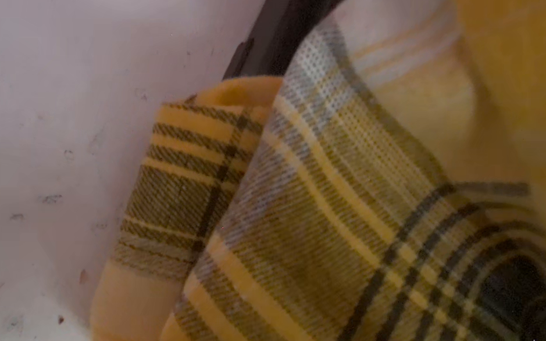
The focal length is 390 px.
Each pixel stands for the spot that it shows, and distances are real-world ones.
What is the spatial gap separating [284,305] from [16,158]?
0.304 feet

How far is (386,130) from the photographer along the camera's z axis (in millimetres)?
98

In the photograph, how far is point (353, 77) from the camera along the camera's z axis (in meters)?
0.10

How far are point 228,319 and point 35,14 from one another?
0.11m

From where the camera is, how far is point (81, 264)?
0.397 ft

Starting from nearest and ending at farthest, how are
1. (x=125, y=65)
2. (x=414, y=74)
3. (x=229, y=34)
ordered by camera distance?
(x=414, y=74), (x=125, y=65), (x=229, y=34)

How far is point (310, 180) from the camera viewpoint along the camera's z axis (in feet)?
0.32

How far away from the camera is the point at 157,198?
0.11m

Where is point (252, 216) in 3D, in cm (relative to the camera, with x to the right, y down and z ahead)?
(-0.6, 1.1, 9.6)

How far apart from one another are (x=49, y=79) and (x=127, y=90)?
0.03 meters

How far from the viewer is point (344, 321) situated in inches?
3.87

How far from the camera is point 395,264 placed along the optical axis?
0.10 metres

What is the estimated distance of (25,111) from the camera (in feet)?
0.38

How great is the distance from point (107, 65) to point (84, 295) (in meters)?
0.07

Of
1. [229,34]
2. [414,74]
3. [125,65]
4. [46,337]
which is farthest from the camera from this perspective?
[229,34]

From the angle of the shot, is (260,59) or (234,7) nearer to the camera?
(260,59)

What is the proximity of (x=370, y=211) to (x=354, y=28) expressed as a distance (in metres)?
0.04

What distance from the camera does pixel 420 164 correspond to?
0.10 meters

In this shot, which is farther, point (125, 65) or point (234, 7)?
point (234, 7)

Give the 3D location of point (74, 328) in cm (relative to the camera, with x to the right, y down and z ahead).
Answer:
(-6.6, 5.0, 11.8)

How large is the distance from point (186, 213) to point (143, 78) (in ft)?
0.19

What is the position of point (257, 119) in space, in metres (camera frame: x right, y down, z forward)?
(-0.005, -0.013, 0.109)
